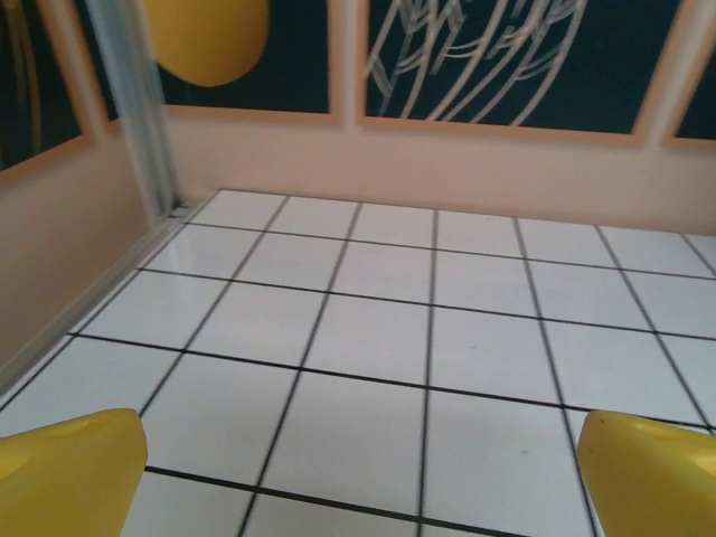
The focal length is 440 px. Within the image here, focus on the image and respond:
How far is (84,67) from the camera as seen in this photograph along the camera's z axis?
18.50 inches

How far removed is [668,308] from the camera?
0.421m

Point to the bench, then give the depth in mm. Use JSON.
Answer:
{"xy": [471, 337], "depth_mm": 382}

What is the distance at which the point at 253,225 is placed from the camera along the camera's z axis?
0.537m

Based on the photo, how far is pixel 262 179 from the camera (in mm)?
602

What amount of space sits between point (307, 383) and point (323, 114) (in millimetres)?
343

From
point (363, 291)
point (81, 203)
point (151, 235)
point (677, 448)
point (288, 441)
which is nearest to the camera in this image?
point (677, 448)

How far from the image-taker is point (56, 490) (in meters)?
0.068

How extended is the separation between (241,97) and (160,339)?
12.64 inches

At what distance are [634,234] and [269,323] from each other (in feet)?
1.476

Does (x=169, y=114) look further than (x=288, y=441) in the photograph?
Yes

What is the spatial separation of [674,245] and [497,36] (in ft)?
1.039

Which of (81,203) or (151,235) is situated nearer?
(81,203)

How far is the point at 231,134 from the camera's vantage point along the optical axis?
0.572m

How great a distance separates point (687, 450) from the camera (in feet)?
0.236

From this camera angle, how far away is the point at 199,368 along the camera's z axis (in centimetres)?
34.8

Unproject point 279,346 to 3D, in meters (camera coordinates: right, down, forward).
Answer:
(-0.064, 0.063, 0.371)

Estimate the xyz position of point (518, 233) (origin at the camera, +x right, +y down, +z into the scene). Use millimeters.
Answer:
(196, -46, 533)
